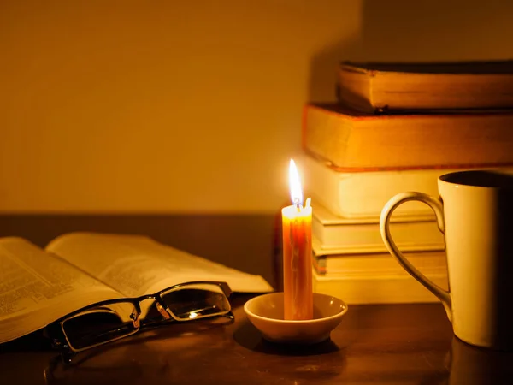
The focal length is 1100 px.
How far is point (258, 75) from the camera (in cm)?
110.7
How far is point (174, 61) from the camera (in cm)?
110.7
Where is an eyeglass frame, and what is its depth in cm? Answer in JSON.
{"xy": [136, 303], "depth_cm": 81.7}
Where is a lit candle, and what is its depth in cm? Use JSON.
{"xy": [297, 253], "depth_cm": 77.8}
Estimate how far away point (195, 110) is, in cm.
111.4
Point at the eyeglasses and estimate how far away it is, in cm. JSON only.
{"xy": [138, 315], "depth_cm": 81.2}
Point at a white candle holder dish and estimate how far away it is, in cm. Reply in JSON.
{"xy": [294, 328], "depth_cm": 77.1}
